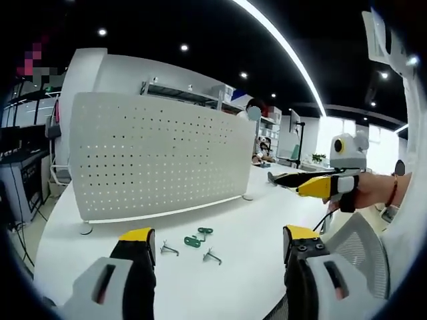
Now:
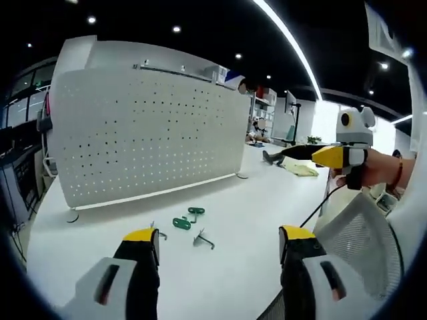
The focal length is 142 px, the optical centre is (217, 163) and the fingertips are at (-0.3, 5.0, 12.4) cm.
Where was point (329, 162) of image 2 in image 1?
[316, 192]
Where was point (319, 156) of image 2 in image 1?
[306, 188]
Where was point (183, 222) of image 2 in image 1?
[193, 240]
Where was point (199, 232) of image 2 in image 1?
[208, 250]
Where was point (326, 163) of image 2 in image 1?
[313, 193]
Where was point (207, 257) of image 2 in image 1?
[215, 273]
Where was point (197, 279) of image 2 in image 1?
[206, 290]
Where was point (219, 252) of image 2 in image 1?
[226, 268]
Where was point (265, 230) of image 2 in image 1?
[267, 248]
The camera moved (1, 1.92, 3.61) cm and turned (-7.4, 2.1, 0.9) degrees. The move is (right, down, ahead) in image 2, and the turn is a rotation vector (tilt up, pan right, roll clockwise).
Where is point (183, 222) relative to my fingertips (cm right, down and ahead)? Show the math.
Match in image 1: (193, 240)
Lens distortion: too large to triangulate
Estimated depth ≈ 29.6 cm
Right of the camera ≈ -7.7 cm
Down from the camera ≈ 13.4 cm
Offset = (right, down, depth) - fingertips = (-7.7, 13.4, 29.6) - (-0.3, 5.0, 12.4) = (-7.4, 8.4, 17.2) cm
Is that point where the fingertips would close? no
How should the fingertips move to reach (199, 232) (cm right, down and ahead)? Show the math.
Match in image 1: (208, 250)
Lens distortion: too large to triangulate
Estimated depth ≈ 29.5 cm
Right of the camera ≈ -4.0 cm
Down from the camera ≈ 15.9 cm
Offset = (right, down, depth) - fingertips = (-4.0, 15.9, 29.5) - (-0.3, 5.0, 12.4) = (-3.7, 10.9, 17.1) cm
Is that point where the fingertips would close? no
